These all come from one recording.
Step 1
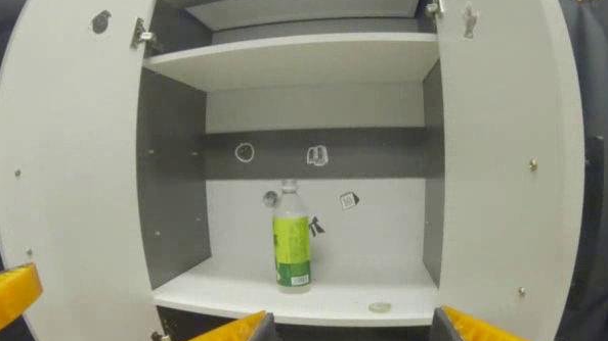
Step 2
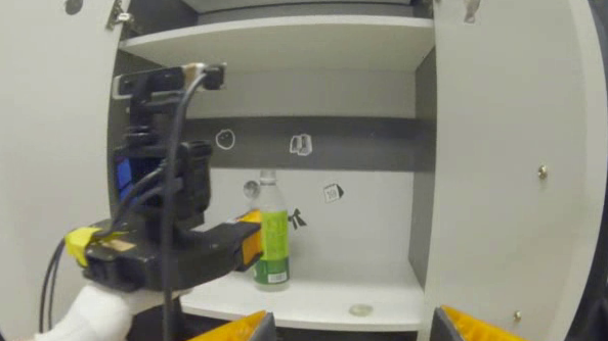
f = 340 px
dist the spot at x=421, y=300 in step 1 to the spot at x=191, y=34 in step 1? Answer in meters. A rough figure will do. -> 0.76
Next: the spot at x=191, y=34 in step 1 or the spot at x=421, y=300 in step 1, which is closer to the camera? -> spot at x=421, y=300 in step 1
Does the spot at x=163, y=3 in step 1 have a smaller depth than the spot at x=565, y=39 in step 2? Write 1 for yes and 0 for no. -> 0
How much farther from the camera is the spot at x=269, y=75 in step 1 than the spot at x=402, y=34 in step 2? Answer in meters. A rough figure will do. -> 0.22
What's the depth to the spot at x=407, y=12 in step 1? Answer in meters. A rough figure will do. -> 0.65
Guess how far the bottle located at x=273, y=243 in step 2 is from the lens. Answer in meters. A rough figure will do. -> 0.51
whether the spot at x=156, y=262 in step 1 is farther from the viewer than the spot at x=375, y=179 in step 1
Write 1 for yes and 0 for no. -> 0
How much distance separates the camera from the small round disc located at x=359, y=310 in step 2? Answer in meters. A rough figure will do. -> 0.44
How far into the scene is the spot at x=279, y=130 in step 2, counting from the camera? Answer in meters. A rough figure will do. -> 0.71
